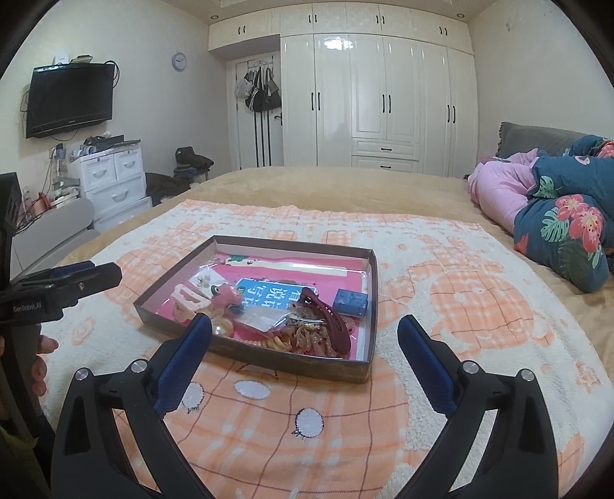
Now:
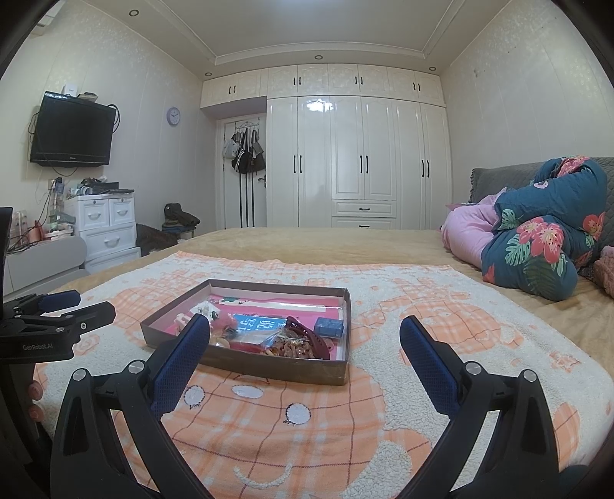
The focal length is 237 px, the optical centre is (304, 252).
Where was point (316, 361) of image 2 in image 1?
[333, 360]
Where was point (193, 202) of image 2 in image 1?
[206, 144]
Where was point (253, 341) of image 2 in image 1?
[259, 326]
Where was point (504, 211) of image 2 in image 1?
[542, 178]
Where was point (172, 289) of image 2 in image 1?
[175, 249]
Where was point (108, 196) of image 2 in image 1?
[112, 151]
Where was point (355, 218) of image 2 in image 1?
[376, 158]
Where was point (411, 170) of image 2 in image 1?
[436, 114]
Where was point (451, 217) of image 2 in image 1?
[482, 171]
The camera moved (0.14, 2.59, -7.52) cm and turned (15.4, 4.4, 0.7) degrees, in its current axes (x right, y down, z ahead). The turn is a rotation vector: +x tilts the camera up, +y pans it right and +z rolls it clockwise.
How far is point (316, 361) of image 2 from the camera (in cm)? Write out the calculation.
Match in image 1: (333, 360)
Lens distortion: too large to triangulate
Depth by eye ≈ 23.6 cm
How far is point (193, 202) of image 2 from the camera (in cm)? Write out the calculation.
Match in image 1: (206, 144)
Lens distortion: too large to triangulate
Depth by eye ≈ 284.1 cm
